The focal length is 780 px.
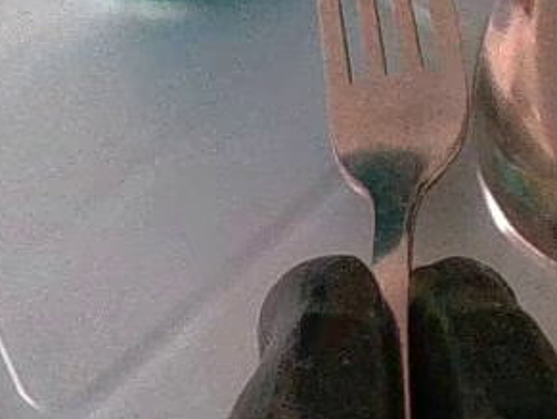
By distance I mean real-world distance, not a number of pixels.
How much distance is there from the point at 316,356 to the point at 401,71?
2.63 inches

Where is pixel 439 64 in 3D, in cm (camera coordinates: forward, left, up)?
(12.5, -2.6, 2.3)

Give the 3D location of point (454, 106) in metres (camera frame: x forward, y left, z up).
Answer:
(0.121, -0.028, 0.016)

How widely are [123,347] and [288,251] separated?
0.098 ft

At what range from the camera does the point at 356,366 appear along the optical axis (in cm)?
7.3

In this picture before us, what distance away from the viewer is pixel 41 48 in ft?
0.640

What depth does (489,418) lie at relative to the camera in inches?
2.57

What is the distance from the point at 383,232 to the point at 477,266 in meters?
0.018

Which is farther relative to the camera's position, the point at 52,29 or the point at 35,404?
the point at 52,29

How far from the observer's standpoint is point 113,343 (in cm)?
12.2

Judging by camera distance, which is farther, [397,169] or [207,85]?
[207,85]

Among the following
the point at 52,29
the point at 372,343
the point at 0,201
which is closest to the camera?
the point at 372,343

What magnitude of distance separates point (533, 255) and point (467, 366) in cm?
4.1

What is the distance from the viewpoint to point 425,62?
0.127m

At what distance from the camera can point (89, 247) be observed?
5.51 inches

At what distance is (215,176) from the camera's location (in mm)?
140

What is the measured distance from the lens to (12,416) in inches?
4.67

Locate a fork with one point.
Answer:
(368, 12)
